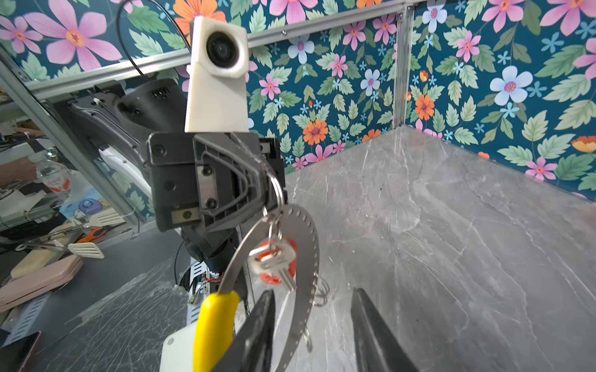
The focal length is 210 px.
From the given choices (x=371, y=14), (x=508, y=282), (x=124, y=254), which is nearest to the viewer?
(x=508, y=282)

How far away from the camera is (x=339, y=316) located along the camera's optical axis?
36.3 cm

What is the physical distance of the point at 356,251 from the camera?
45.4cm

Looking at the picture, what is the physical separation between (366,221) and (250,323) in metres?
0.472

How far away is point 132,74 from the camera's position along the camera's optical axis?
49.4 centimetres

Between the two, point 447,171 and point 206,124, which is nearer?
point 206,124

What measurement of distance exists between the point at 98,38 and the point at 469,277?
888mm

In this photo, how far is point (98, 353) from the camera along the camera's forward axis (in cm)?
38.2

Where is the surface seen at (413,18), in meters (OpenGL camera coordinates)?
(0.339, 0.512, -0.706)

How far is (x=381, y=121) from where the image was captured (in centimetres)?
90.0

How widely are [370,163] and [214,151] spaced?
24.24 inches

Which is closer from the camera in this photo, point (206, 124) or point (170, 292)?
point (206, 124)

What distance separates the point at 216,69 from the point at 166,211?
0.101m

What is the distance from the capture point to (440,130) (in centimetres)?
75.0

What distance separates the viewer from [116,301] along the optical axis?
1.503ft

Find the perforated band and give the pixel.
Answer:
(309, 251)

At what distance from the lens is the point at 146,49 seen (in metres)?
0.503

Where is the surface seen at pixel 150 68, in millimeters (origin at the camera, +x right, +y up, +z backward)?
(-392, 250, -503)
